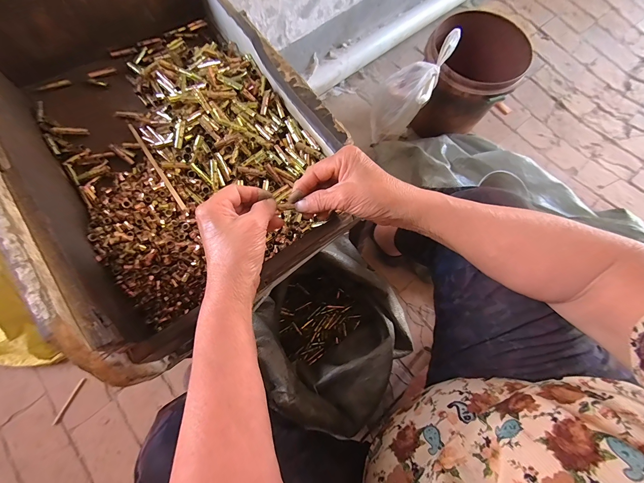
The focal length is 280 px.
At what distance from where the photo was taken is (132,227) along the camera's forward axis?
0.339 metres

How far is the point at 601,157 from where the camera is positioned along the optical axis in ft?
3.085

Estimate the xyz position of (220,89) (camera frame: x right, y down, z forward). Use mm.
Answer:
(-148, -221, 412)

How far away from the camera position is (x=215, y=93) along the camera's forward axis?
0.405 metres

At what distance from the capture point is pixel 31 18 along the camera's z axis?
14.81 inches

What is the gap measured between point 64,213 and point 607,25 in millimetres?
1764

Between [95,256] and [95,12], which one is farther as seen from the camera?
[95,12]

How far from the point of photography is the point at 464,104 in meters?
0.747

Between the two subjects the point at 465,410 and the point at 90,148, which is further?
the point at 90,148

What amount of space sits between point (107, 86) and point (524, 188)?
908 mm

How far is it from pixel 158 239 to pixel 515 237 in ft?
1.271

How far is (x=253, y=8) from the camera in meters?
0.642

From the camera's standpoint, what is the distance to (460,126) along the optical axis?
826mm

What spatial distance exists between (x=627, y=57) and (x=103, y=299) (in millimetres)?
1741

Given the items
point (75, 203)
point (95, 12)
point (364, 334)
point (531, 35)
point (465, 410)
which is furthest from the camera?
point (531, 35)

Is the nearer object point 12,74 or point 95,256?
point 95,256

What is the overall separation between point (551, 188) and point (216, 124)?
2.667 ft

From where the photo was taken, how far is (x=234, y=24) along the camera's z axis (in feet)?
1.394

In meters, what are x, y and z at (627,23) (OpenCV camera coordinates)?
(1.173, -0.840, 1.090)

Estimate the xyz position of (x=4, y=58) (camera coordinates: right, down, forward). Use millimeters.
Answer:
(-436, -251, 389)

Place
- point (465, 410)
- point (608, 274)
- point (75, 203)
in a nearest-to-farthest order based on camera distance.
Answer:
point (608, 274) → point (465, 410) → point (75, 203)

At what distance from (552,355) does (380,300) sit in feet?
0.851

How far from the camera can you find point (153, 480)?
0.258m
